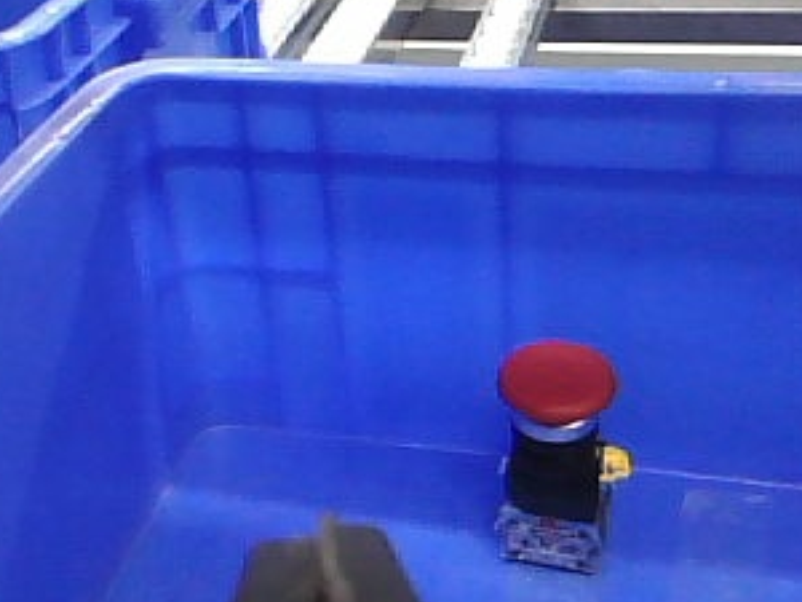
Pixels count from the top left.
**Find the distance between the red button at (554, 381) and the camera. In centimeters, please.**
The red button at (554, 381) sits about 41.4 centimeters away.

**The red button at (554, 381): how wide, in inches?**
About 1.4 inches.

